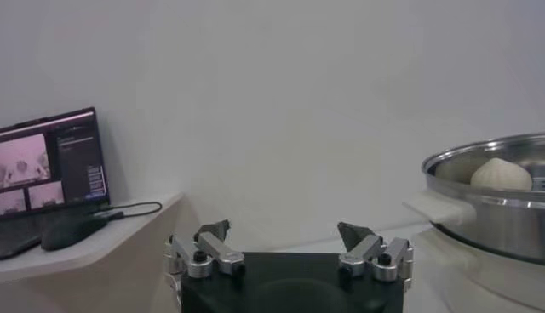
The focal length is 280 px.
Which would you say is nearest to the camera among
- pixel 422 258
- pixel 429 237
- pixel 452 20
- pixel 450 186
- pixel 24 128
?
pixel 450 186

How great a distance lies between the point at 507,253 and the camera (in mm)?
294

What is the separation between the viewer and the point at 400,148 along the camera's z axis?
2.219 ft

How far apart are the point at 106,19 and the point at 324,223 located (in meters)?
0.749

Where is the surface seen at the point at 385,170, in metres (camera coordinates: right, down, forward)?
(0.274, 0.032, 0.688)

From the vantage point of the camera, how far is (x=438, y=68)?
2.100ft

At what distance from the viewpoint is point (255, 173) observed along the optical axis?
0.716m

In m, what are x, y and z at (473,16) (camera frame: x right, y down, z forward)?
(0.444, -0.314, 0.617)

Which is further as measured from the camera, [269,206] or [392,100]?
[269,206]

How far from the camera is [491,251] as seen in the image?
0.306 metres

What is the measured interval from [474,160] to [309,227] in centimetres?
39.4

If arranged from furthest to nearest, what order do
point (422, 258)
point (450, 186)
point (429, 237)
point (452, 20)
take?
point (452, 20), point (422, 258), point (429, 237), point (450, 186)

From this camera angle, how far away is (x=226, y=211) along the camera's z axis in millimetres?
736

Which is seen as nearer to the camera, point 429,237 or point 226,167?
point 429,237

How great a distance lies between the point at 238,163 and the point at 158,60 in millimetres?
325

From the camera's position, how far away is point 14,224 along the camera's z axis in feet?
2.277

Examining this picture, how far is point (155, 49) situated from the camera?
0.692 m

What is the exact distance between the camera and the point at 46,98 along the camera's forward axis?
727 millimetres

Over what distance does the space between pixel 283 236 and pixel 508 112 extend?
60.2 cm

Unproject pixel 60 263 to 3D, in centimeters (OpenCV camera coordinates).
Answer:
(-30.5, 15.0, 39.5)

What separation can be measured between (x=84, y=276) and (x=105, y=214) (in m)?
0.383

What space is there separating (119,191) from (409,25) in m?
0.832

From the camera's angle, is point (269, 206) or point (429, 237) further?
point (269, 206)
